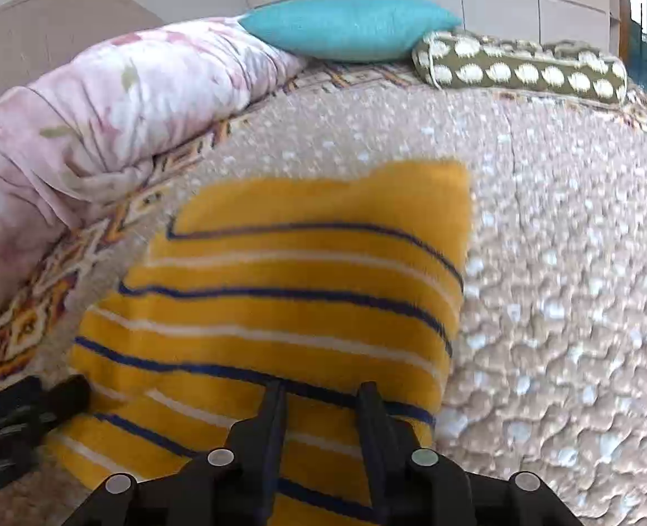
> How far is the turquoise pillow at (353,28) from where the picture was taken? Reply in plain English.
Relative to the camera, the turquoise pillow at (353,28) sits at a depth of 54.2 centimetres.
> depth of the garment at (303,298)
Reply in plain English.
From where the picture was taken, the garment at (303,298) is about 15.0 centimetres away.
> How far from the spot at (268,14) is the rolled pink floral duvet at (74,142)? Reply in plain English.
The vector from the rolled pink floral duvet at (74,142) to the spot at (268,14) has a length of 43.0 centimetres.
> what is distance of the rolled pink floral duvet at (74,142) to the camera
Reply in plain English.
The estimated depth of the rolled pink floral duvet at (74,142) from the camera is 34.8 centimetres.
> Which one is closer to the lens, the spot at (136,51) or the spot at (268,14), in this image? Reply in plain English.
Comparing how far the spot at (136,51) and the spot at (268,14) are from the camera, the nearer is the spot at (136,51).
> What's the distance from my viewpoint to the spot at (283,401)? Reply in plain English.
Looking through the camera, the spot at (283,401) is about 10.6 centimetres away.
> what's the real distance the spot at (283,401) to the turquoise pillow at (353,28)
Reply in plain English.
In the real scene, the spot at (283,401) and the turquoise pillow at (353,28) are separated by 66.5 centimetres, point to point.
